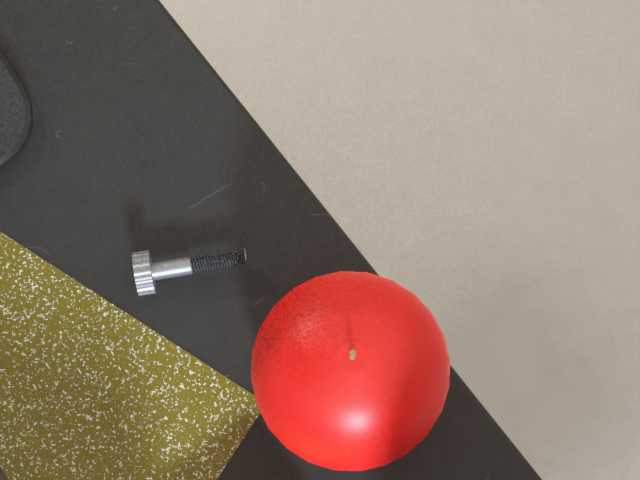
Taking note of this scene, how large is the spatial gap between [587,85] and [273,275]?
97.4cm

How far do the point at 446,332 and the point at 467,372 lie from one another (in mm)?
44

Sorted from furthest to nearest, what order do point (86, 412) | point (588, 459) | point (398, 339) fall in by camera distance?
1. point (588, 459)
2. point (86, 412)
3. point (398, 339)

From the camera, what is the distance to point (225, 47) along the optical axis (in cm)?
162.4

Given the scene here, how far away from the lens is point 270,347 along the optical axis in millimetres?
632

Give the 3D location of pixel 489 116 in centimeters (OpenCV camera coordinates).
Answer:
(17.2, -12.5, 160.8)

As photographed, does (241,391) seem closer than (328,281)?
No

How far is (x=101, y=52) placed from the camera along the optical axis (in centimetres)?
72.5

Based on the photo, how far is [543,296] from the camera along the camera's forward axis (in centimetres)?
156.7

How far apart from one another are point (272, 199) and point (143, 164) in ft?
0.198

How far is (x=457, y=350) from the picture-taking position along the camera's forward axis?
155.4cm

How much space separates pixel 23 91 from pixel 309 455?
21.4cm

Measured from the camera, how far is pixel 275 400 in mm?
629

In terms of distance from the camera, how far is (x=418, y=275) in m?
1.571

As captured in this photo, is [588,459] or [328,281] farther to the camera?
[588,459]

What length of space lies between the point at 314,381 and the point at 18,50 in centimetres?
22.4

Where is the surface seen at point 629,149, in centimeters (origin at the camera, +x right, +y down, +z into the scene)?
(31.2, -9.1, 160.0)

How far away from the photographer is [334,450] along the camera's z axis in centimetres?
62.7

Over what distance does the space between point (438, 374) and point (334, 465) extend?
0.056 meters

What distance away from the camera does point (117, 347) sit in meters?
0.694

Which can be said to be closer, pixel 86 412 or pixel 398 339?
pixel 398 339

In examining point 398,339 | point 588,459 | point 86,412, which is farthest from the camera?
point 588,459

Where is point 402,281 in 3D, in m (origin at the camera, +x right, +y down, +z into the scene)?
(0.082, 0.041, 1.570)
